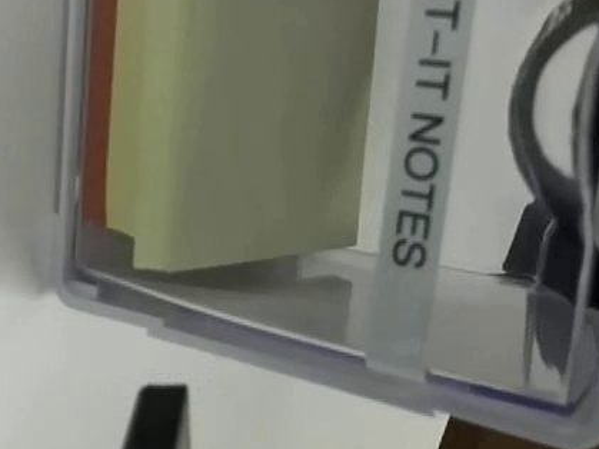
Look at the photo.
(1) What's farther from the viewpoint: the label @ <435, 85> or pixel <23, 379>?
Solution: Pixel <23, 379>
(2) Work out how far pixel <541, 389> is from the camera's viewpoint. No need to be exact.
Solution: 18 cm
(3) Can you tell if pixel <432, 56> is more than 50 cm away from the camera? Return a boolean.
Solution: False
